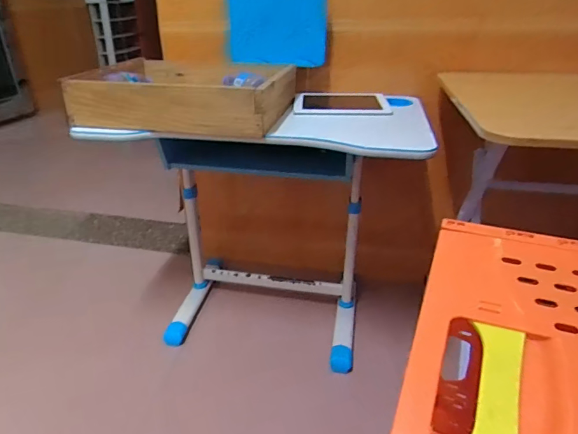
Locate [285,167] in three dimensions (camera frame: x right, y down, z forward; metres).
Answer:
(-0.010, -0.123, 1.034)

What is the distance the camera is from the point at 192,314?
1316 millimetres

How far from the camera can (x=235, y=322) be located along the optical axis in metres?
1.320

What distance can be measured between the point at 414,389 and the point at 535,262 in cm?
19.5

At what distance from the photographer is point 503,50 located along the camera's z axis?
1318 millimetres

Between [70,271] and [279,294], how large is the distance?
2.370 ft

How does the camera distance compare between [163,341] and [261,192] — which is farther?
[261,192]

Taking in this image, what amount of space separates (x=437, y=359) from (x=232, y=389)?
94.5 centimetres

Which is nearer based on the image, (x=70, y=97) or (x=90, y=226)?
(x=70, y=97)

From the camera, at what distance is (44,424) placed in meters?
1.030

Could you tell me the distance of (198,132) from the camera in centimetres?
88.8

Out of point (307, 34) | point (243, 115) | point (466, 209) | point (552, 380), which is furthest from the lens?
point (307, 34)

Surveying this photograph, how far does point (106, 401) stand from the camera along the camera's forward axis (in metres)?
1.084

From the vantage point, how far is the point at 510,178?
4.135 ft

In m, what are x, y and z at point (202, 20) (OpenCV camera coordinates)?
(-0.262, -0.590, 1.238)

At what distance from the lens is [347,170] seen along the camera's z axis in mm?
984

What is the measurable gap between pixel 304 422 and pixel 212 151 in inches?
30.25

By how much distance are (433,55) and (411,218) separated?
589 mm

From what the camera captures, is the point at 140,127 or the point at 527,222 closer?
the point at 140,127

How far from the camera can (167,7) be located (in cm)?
123.3

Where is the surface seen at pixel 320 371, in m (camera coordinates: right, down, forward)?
(0.087, 0.436, 1.200)

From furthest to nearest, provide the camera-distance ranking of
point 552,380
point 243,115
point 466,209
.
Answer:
1. point 466,209
2. point 243,115
3. point 552,380

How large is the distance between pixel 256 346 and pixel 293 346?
11.3 cm
